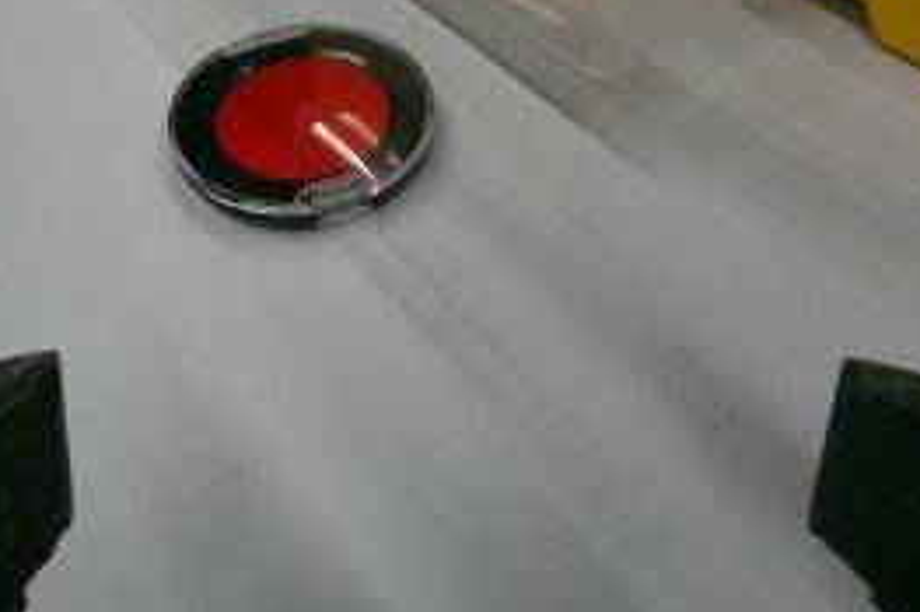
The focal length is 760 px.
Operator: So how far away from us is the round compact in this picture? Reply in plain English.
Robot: Roughly 7.0 inches.
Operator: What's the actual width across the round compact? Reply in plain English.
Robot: 2.4 inches wide.
